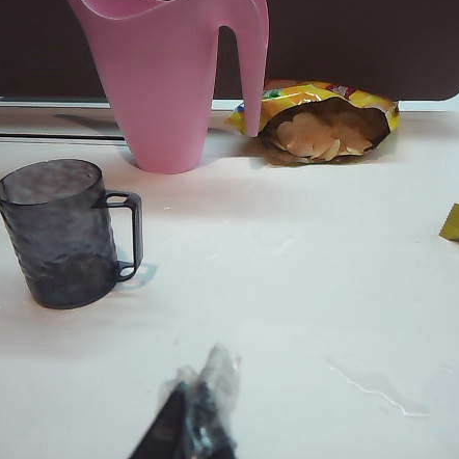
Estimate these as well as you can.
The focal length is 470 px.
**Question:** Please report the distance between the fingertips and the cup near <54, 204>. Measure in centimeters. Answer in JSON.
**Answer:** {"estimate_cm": 26.4}

